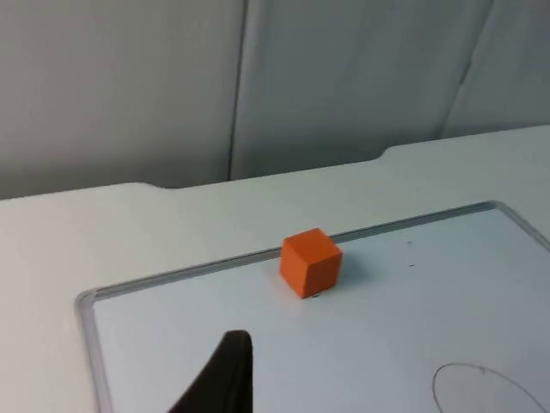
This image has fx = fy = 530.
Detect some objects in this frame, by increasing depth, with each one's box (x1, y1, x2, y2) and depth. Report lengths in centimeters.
- orange cube: [279, 228, 342, 299], 54.9 cm
- whiteboard: [78, 203, 550, 413], 59.1 cm

